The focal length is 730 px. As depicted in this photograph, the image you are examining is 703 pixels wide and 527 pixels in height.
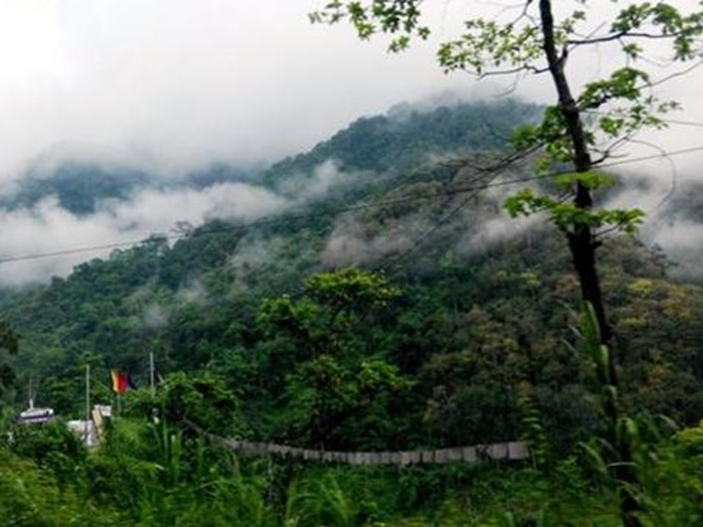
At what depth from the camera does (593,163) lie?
4.20m

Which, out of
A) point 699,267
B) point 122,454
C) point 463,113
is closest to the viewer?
point 122,454

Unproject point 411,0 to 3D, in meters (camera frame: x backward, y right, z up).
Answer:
(-4.34, 0.36, 1.56)

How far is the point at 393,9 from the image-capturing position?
4.34 meters

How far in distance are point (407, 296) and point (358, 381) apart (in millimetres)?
19571

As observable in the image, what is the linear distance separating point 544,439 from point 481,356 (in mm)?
22929

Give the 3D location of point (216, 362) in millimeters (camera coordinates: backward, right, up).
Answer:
(-29534, -5469, -4017)

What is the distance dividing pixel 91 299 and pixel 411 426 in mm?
33941

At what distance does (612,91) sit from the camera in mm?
4133

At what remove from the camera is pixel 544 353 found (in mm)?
22910

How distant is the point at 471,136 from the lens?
56391 mm

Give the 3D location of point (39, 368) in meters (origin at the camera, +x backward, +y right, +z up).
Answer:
(-39.61, -17.01, -5.72)

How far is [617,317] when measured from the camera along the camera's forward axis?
74.9 feet

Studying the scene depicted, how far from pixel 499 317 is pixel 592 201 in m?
22.9

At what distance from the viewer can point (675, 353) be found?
72.1 ft

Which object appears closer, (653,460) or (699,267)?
(653,460)

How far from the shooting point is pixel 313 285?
1277 centimetres

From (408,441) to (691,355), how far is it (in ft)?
31.8

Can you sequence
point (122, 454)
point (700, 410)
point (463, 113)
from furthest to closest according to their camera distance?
point (463, 113), point (700, 410), point (122, 454)

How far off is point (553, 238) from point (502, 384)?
10857mm

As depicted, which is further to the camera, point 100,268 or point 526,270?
point 100,268

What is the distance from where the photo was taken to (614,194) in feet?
136

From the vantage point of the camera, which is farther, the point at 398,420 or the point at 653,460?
the point at 398,420
